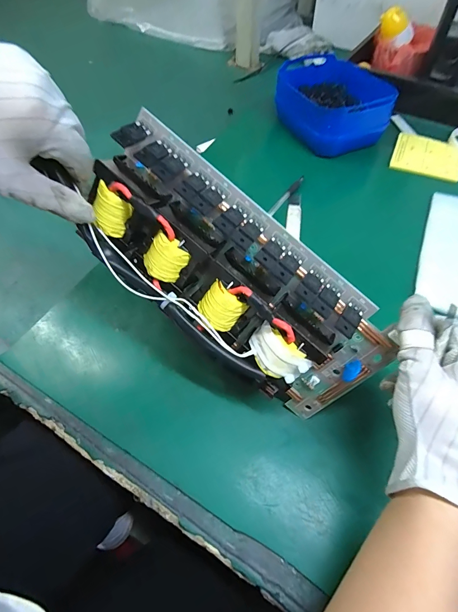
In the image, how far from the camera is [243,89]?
74.1 centimetres

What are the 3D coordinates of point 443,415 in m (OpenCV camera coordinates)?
(0.137, 0.070, 0.217)

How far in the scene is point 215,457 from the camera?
332 mm

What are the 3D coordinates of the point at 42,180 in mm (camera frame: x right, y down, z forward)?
(-128, -86, 233)

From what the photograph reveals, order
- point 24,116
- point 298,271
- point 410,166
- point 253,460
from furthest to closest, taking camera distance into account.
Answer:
point 410,166 > point 253,460 > point 298,271 > point 24,116

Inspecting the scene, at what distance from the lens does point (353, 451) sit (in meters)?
0.331

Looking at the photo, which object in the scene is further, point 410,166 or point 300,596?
point 410,166

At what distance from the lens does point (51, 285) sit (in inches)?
17.86

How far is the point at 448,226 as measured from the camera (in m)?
0.482

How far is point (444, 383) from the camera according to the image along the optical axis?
0.222 metres

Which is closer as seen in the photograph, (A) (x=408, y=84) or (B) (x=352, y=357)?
(B) (x=352, y=357)

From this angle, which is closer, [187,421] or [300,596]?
[300,596]

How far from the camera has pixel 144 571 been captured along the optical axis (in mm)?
422

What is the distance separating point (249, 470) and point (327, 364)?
126 millimetres

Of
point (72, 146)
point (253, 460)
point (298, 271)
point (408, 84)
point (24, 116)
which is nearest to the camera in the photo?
point (24, 116)

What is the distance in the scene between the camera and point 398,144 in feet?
1.945

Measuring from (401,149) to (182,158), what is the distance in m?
0.482

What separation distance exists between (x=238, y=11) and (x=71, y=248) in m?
0.713

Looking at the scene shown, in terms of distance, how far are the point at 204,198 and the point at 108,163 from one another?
8.6 cm

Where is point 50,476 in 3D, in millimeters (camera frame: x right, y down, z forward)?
(-206, 196, 392)

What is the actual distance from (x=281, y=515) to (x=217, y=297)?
20.3cm

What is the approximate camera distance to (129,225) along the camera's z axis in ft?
0.924
